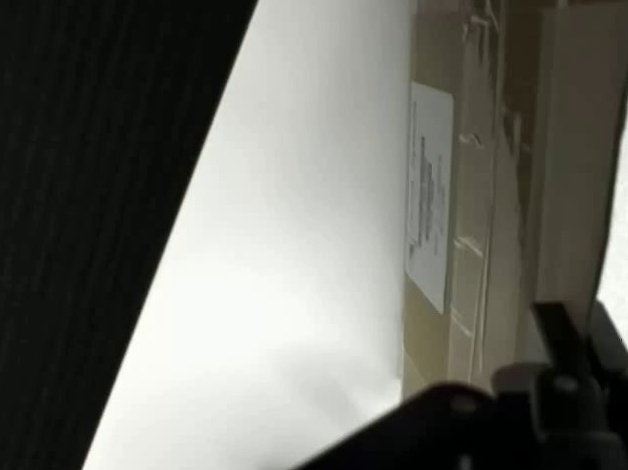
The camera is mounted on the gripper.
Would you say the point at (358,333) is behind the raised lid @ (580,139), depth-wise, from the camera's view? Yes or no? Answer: Yes.
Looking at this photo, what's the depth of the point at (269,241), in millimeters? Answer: Approximately 374 mm.
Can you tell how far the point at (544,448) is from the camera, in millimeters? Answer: Roughly 97 mm from the viewpoint.
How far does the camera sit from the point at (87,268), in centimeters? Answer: It's roughly 135 cm from the lens.
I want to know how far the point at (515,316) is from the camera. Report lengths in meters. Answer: Roughly 0.18 m from the viewpoint.
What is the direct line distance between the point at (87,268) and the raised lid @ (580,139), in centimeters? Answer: The distance is about 127 cm.
